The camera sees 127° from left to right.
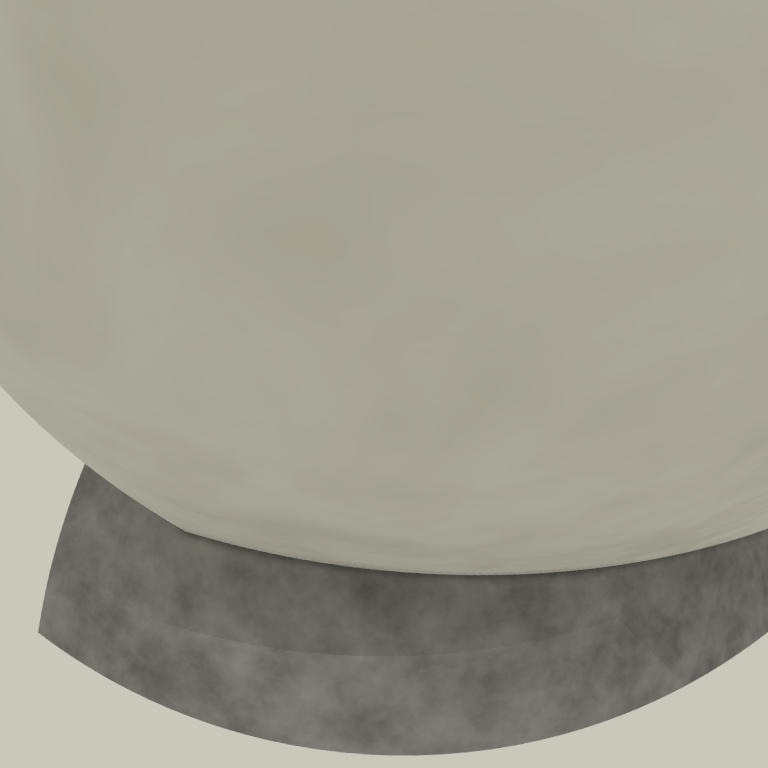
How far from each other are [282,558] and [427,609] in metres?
0.590

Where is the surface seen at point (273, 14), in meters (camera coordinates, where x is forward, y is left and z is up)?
(0.071, 0.041, 0.137)

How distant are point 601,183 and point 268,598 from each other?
142.0 cm

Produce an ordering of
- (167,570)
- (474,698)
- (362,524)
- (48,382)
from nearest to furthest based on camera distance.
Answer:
(48,382) < (362,524) < (474,698) < (167,570)

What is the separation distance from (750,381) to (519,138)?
1.035 feet

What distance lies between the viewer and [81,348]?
24.6 cm

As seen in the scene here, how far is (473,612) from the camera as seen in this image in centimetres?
111.6

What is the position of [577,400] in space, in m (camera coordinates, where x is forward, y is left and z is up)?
(0.242, -0.151, -0.013)

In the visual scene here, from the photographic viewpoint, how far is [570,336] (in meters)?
0.191

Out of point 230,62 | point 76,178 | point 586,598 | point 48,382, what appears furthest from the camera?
point 586,598

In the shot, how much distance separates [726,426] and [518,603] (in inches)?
48.53

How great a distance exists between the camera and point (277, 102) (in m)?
0.103

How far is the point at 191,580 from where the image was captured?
3.495ft

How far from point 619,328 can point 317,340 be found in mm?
193

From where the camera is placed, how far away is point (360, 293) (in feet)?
0.604

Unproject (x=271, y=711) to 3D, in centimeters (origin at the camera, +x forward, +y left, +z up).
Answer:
(80.6, 40.7, -118.4)

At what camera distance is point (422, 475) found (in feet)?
1.239

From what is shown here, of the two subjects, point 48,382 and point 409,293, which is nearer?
point 409,293

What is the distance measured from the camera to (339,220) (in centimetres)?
14.9

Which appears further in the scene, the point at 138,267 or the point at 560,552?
the point at 560,552

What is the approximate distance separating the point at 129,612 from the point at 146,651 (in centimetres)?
17.7

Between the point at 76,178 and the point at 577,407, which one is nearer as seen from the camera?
the point at 76,178

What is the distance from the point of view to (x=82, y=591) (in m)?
0.902
